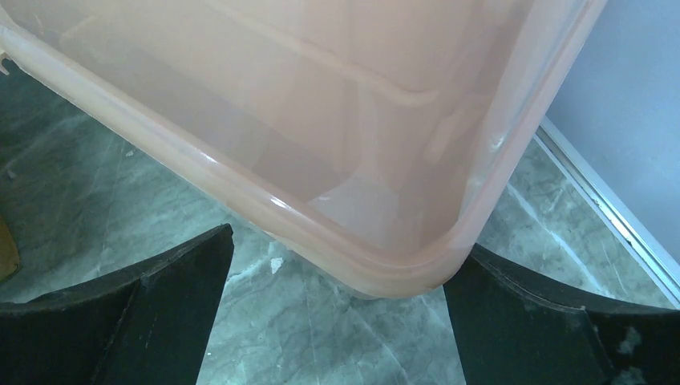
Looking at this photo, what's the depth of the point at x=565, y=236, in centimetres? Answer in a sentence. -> The depth of the point at x=565, y=236 is 21.2 centimetres.
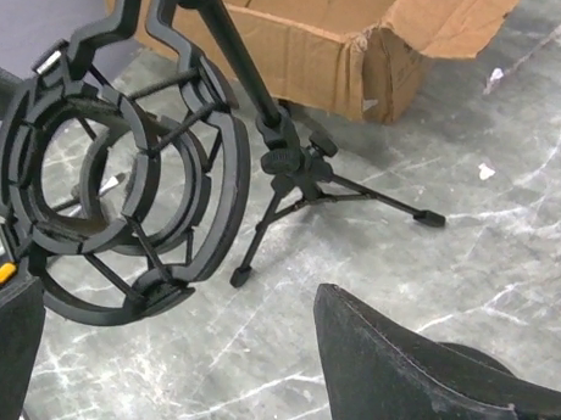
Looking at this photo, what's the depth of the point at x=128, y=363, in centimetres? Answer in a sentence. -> The depth of the point at x=128, y=363 is 44.9 centimetres.
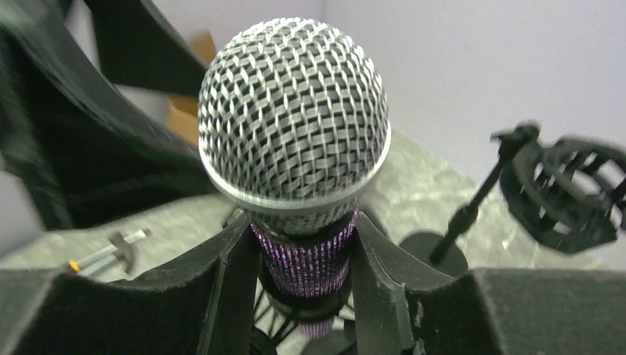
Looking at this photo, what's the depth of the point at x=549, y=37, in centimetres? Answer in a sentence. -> The depth of the point at x=549, y=37 is 42.5 centimetres.
